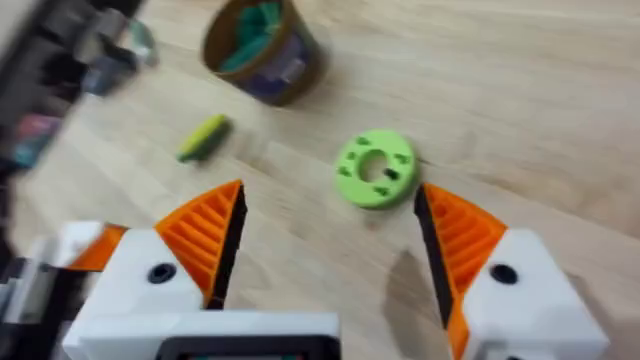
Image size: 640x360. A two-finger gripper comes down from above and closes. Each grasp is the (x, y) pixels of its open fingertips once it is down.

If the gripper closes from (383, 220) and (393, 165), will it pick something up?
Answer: No

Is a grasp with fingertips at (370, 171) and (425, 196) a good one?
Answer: Yes

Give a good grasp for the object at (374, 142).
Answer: [[342, 205], [376, 172]]

